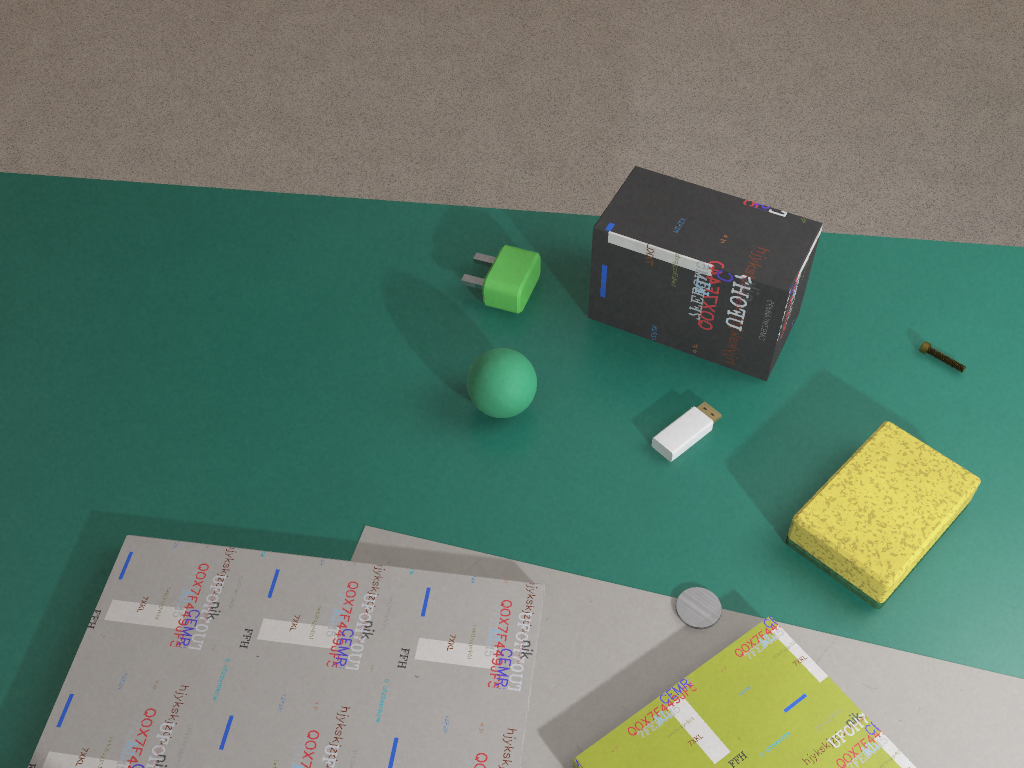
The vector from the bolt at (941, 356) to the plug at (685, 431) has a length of 0.180 m.
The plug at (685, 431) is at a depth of 0.661 m.
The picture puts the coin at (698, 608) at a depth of 0.593 m.
